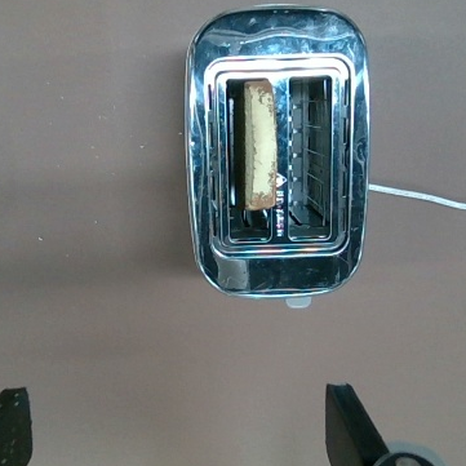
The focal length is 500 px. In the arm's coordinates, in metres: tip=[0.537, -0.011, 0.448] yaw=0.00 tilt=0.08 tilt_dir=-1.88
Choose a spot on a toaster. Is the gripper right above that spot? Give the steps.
Toaster: at (276, 74)
Going straight down, the gripper lands at: (203, 221)
Gap right in the picture ≈ 0.062 m
Gap up in the picture ≈ 0.123 m
Picture right, in the arm's axes = (cos(yaw), sin(yaw)) = (cos(0.00), sin(0.00)) = (1.000, 0.000)
Picture up, in the arm's axes = (-sin(yaw), cos(yaw)) = (0.000, 1.000)
Move = gap right × picture right + gap up × picture up = 0.062 × (1.000, 0.000) + 0.123 × (0.000, 1.000) = (0.062, 0.123) m
New position = tip + move = (0.537, -0.011) + (0.062, 0.123) = (0.599, 0.112) m
Distance to move = √(0.062² + 0.123²) = 0.138 m
Lined up (within 0.02 m)? 0.138 ≥ 0.02, so no
